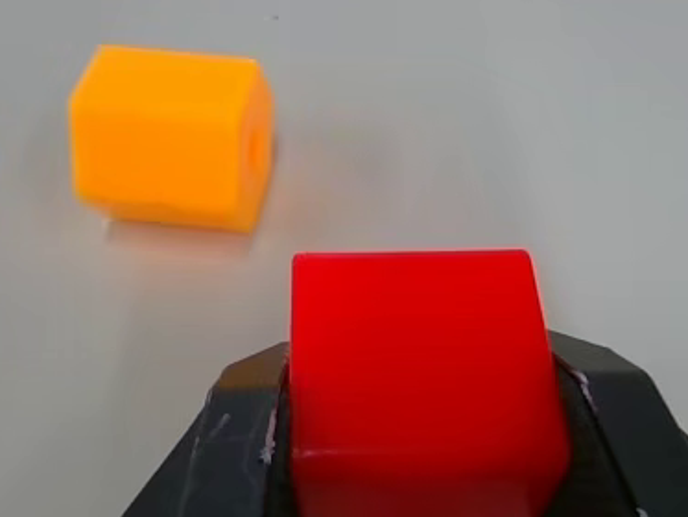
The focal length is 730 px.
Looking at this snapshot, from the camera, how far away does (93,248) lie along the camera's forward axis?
0.15m

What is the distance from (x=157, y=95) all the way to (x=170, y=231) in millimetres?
31

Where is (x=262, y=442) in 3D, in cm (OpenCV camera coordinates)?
(-0.7, 1.7, 6.6)

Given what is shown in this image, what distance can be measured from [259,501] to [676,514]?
0.116 ft

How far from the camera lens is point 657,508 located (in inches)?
2.36

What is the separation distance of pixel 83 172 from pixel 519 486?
0.309ft

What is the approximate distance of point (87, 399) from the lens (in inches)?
4.79

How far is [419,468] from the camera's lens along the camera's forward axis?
71 mm

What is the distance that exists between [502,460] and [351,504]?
0.057 feet

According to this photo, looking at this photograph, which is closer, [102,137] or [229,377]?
[229,377]

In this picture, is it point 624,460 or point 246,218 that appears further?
point 246,218

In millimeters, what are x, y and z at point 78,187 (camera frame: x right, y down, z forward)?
(-48, -13, 132)

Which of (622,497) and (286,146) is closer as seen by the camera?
(622,497)

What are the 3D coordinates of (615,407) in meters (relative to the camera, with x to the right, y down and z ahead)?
(0.026, 0.014, 0.068)

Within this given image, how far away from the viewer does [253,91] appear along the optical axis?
13.1cm

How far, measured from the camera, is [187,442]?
67 mm

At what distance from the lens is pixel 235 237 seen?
14.5cm

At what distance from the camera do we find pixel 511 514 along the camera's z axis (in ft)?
0.27

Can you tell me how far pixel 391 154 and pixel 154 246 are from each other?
55 millimetres

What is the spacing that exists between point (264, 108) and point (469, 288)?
72 millimetres

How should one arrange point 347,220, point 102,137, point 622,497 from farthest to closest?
point 347,220 → point 102,137 → point 622,497

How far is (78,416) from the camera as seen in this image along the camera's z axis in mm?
119

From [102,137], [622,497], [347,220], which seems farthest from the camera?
[347,220]
